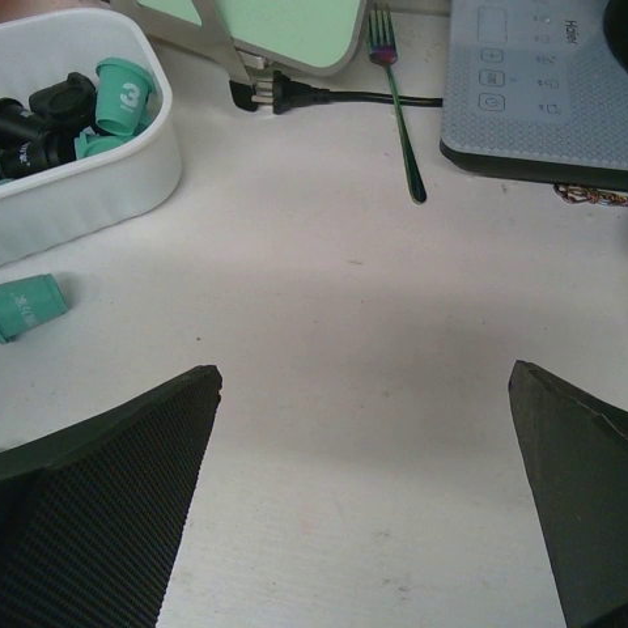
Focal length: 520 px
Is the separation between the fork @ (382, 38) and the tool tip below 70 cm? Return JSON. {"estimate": true}
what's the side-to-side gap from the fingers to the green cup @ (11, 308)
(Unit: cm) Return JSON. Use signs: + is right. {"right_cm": -19.1}
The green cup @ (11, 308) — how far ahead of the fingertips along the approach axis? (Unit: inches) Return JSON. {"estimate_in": 4.1}
